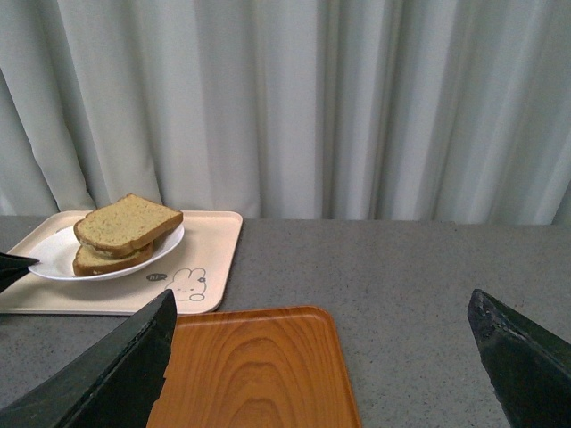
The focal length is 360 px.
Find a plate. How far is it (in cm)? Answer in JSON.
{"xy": [56, 251], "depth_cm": 59.1}
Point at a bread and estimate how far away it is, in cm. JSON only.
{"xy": [118, 229], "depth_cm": 52.4}
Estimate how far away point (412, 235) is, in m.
0.65
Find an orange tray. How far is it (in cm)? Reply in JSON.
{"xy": [266, 367], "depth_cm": 40.6}
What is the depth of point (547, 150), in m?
0.62
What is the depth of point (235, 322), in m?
0.47
